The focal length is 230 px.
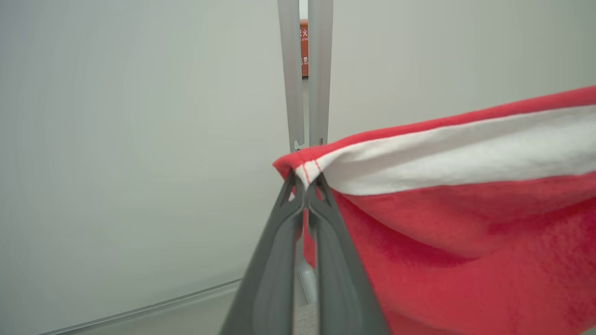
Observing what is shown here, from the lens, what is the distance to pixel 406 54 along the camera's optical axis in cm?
40.3

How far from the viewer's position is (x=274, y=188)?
0.51m

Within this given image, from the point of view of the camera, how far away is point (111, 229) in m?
0.46

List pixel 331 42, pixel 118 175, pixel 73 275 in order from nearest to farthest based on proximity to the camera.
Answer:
pixel 331 42 → pixel 118 175 → pixel 73 275

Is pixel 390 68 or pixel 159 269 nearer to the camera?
pixel 390 68

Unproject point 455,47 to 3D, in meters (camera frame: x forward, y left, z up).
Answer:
(0.417, -0.299, 0.212)

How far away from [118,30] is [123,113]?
0.399 ft

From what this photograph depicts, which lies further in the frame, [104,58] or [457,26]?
[457,26]

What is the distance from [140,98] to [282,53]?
0.754ft

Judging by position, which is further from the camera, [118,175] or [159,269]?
[159,269]

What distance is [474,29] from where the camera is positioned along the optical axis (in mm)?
405

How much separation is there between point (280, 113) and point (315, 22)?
155 mm

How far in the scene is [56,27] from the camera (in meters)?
0.27

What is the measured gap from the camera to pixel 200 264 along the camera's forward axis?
590 mm

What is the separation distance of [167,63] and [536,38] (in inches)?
28.14

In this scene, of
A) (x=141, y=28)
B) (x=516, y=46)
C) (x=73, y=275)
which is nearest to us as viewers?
(x=141, y=28)

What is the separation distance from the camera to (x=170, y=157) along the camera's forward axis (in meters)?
0.41

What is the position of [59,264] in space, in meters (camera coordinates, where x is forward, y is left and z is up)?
(0.479, 0.532, -0.235)

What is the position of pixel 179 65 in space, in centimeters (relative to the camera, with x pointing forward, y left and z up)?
(33.2, 17.3, 13.9)

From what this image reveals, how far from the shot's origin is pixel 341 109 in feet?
1.43

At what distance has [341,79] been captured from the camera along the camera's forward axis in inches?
15.79

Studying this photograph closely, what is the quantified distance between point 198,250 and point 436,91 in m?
0.65

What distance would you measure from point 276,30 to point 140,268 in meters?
0.62
